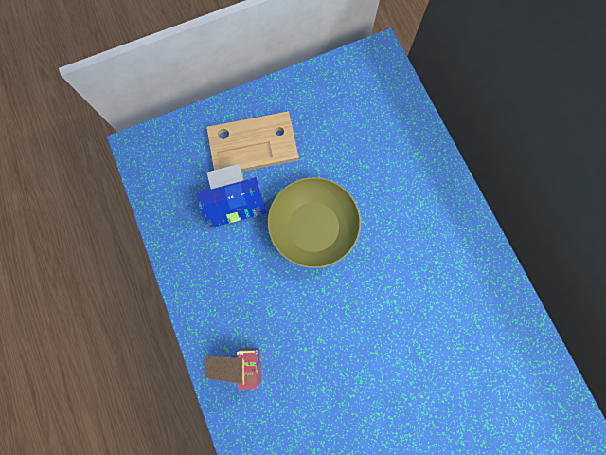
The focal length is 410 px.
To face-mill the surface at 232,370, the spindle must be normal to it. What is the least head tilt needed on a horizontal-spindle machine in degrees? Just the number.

39

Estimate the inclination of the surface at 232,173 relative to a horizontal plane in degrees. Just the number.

0

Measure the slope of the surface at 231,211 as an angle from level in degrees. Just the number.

65

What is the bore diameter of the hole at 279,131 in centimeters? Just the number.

2

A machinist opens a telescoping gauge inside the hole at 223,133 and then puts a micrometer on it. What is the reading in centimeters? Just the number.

3

